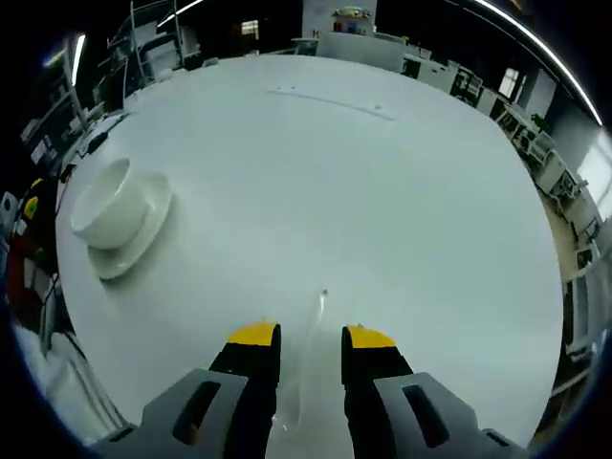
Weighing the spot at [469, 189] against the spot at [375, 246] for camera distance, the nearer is the spot at [375, 246].
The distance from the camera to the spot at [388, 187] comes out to 21.3 centimeters.
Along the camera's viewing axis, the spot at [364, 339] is 8.3 centimeters out.
